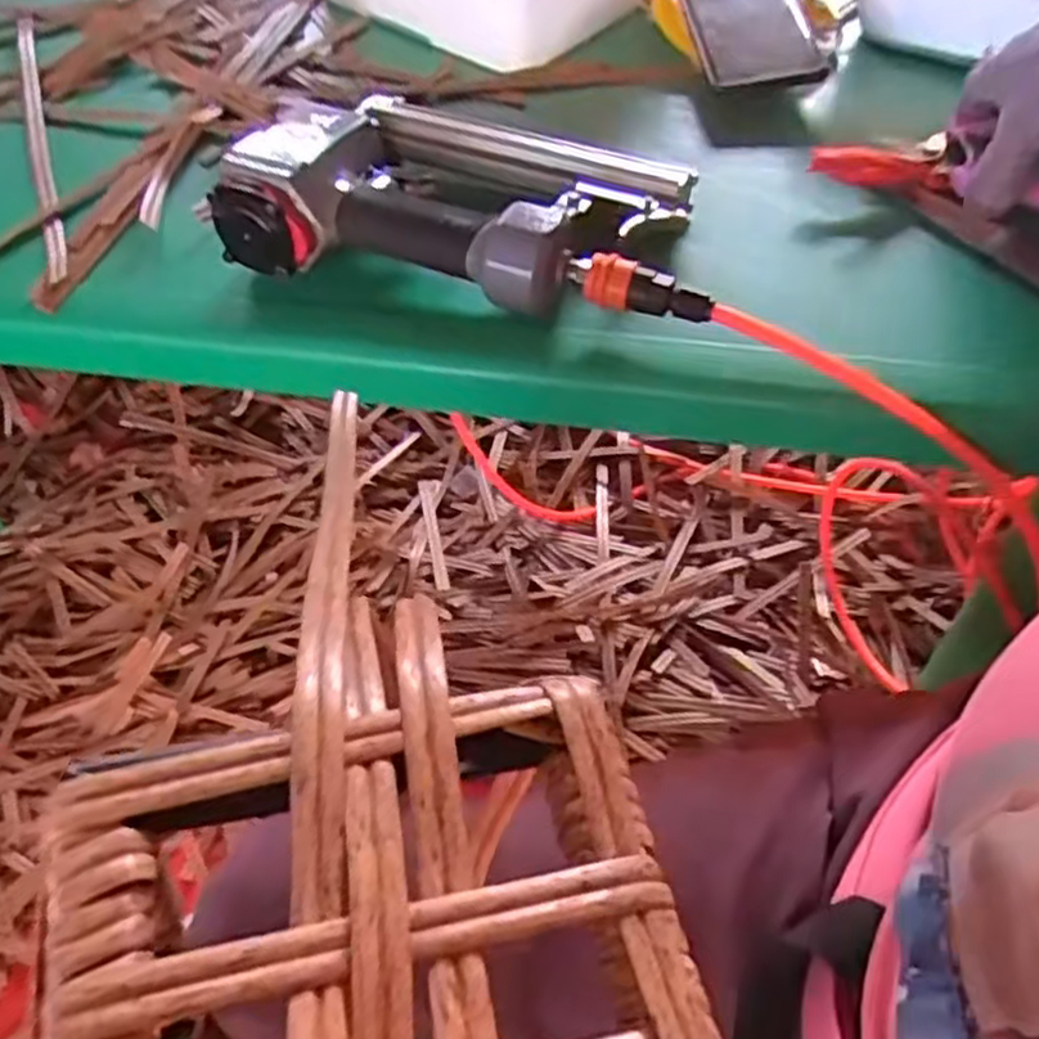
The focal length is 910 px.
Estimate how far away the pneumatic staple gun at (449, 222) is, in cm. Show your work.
Edges: (222, 154), (684, 228)
Real size ≈ 26.5 cm
Size in pixels = √((684 − 222)² + (228 − 154)²) = 468 px
Depth = focal length × real size / size in pixels = 910 × 26.5 / 468 = 51.5 cm
